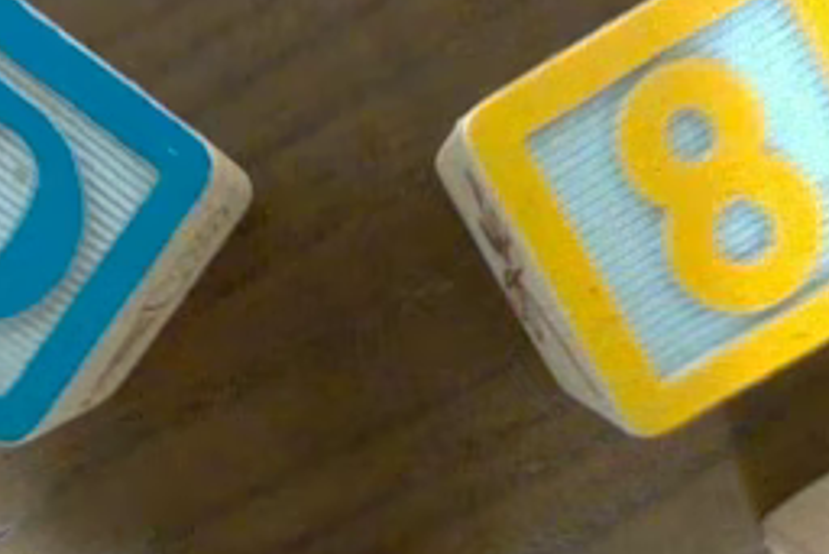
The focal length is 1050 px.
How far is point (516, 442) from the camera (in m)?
0.12
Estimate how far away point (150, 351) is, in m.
0.12
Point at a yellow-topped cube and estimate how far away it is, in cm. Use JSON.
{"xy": [691, 176], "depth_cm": 8.1}
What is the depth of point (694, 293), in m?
0.08
